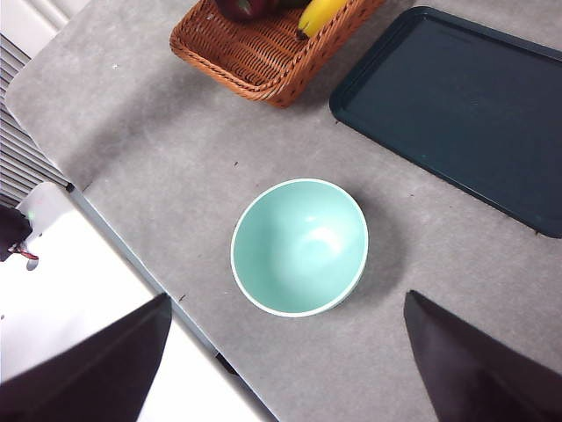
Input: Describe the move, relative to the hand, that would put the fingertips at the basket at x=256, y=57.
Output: It's 0.04m to the left, 0.07m up and 0.43m forward.
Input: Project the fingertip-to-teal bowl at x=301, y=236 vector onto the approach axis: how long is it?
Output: It's 0.24m.
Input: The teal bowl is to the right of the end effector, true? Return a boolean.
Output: True
